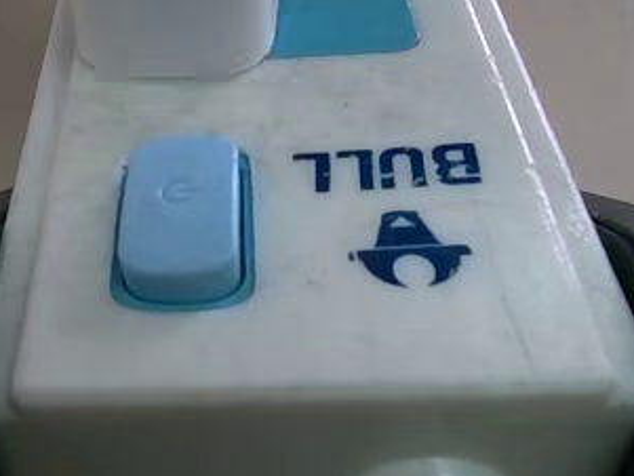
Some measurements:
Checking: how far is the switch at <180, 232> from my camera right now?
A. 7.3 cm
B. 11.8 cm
A
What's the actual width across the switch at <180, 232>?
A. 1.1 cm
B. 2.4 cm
A
